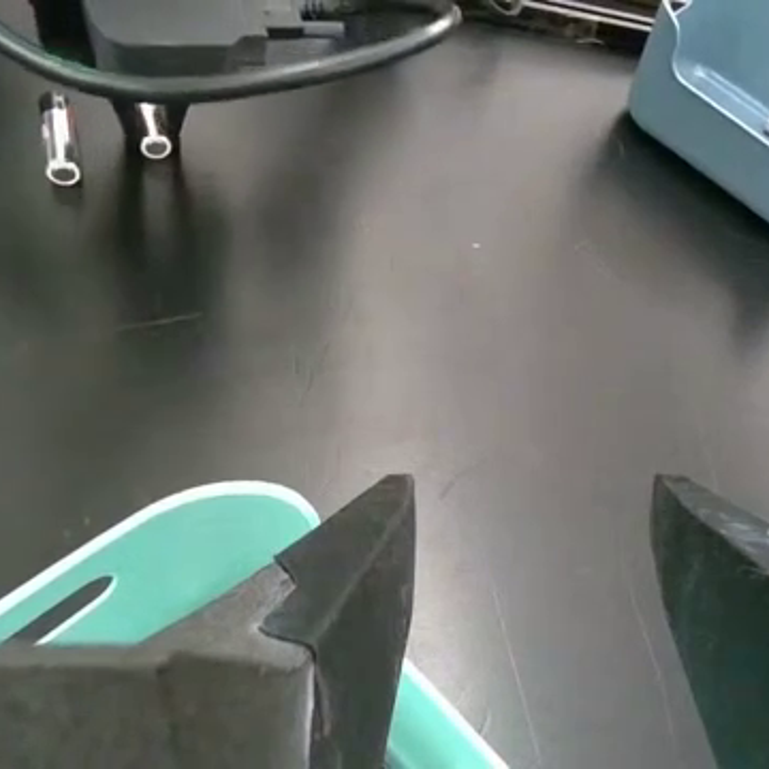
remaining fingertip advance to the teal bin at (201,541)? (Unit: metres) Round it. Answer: 0.08 metres
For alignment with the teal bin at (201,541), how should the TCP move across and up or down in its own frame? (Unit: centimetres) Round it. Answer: left 9 centimetres and down 6 centimetres
